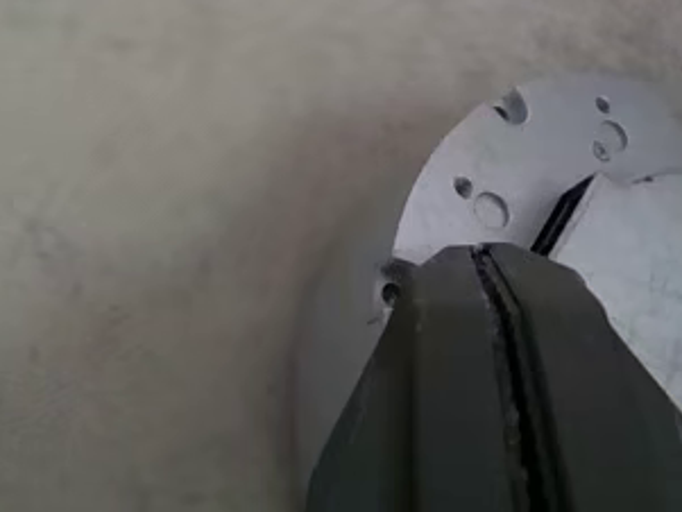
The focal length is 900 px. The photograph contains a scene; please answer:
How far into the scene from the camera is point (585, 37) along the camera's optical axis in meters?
0.166

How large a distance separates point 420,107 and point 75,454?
2.68 inches

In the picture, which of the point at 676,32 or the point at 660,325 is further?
the point at 676,32

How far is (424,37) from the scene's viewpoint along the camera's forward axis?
0.142 meters

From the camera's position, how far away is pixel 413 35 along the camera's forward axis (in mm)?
141

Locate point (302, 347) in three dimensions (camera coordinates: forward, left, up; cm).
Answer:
(10.5, 0.4, -1.1)

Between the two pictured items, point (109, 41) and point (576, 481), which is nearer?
point (576, 481)

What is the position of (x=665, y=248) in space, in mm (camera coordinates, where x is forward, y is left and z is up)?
(122, -45, 1)

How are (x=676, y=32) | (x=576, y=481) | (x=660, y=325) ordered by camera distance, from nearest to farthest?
(x=576, y=481)
(x=660, y=325)
(x=676, y=32)

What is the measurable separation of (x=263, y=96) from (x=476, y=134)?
3.0cm

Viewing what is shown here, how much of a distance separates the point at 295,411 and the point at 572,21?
0.336ft

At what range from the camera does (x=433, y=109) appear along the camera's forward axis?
132mm

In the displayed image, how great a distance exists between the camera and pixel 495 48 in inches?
5.88

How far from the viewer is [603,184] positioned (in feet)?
0.391

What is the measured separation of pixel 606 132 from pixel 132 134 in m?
0.065

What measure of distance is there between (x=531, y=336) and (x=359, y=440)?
0.054ft

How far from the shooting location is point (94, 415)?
0.098m

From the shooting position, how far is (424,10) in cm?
14.6

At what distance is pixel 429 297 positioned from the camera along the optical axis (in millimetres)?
85

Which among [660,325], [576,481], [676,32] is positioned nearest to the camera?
[576,481]

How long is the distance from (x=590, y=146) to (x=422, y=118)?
0.024 metres

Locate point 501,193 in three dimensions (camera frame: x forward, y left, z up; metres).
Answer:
(0.116, -0.021, 0.008)

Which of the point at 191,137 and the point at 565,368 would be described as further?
the point at 191,137
